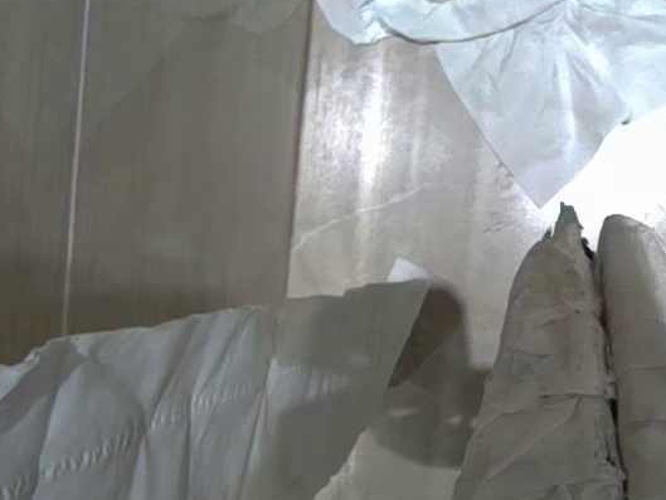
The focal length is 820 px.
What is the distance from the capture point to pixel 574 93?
0.561 meters

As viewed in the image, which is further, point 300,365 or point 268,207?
point 268,207

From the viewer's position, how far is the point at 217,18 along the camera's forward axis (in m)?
0.452

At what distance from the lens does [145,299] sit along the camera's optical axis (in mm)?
411

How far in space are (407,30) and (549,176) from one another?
143 millimetres

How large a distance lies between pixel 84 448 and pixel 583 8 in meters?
0.495

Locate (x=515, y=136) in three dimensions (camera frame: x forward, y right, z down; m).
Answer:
(0.572, 0.128, -0.081)

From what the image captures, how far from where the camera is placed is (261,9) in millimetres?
510

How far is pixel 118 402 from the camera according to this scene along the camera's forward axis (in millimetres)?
171

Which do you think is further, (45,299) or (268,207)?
(268,207)

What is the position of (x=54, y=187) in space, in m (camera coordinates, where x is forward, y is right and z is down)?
(0.334, -0.101, -0.023)

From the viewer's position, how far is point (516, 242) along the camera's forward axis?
57.4 cm

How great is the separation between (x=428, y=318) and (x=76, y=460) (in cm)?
44.3

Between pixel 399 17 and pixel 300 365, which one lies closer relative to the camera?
pixel 300 365

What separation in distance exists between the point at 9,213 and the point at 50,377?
183mm

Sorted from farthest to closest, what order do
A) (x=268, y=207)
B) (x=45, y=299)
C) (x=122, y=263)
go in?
1. (x=268, y=207)
2. (x=122, y=263)
3. (x=45, y=299)

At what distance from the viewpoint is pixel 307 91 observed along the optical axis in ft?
1.987

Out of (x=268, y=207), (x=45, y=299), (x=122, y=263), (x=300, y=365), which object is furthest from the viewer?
(x=268, y=207)

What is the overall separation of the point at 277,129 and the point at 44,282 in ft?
0.833

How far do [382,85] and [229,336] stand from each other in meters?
0.406

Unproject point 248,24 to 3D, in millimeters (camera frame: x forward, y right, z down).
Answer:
(495, -46, -128)

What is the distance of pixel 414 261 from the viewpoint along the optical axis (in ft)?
1.932

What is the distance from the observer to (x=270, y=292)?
1.888 ft
